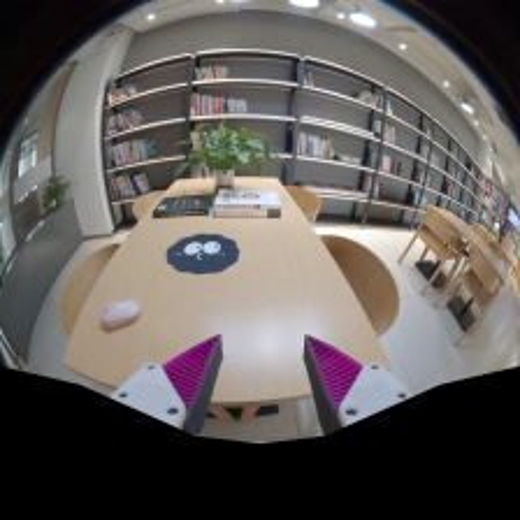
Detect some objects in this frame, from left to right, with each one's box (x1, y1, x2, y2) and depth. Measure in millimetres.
pink computer mouse: [100, 299, 139, 327]; 341 mm
wooden chair: [132, 190, 165, 221]; 1109 mm
book: [153, 195, 211, 218]; 801 mm
black mouse pad: [167, 234, 239, 274]; 573 mm
book: [214, 188, 281, 211]; 796 mm
wooden chair: [286, 186, 323, 223]; 1165 mm
wooden chair: [320, 234, 399, 337]; 642 mm

